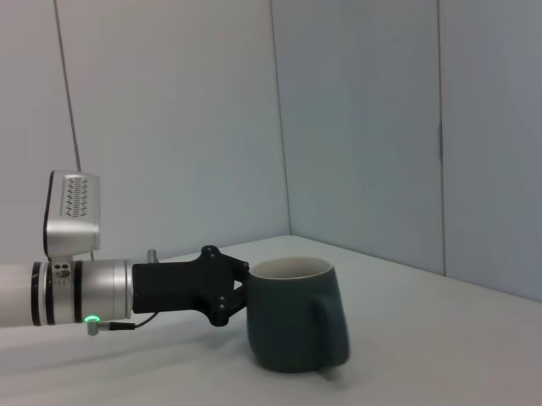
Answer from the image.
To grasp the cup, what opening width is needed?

8.9 centimeters

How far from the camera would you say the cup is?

44.7 centimeters

